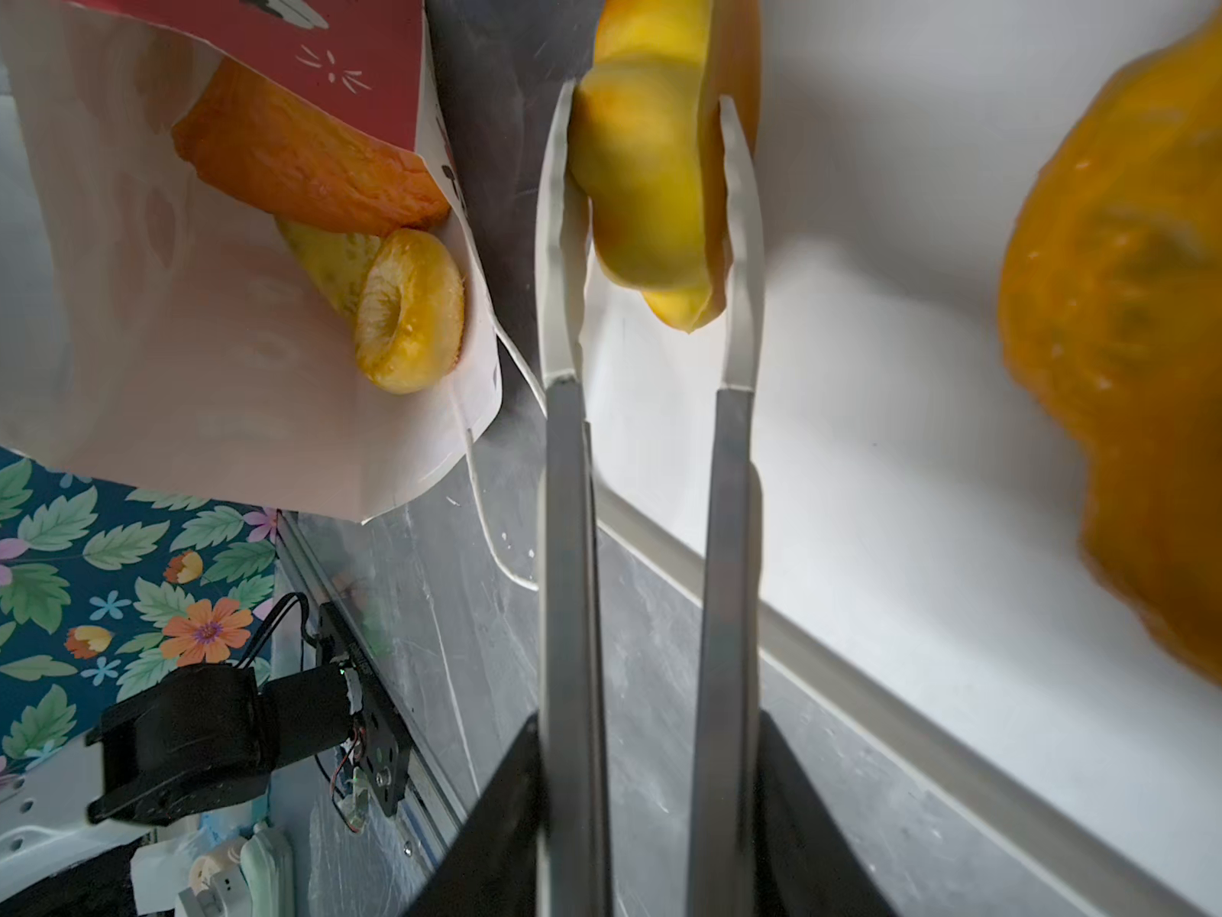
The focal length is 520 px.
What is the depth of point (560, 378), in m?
0.096
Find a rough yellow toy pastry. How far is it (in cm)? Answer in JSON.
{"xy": [1174, 265], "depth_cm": 7.9}
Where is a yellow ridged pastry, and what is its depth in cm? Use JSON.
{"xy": [410, 307], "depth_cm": 25.4}
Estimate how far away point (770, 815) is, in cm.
7.2
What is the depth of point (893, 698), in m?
0.146
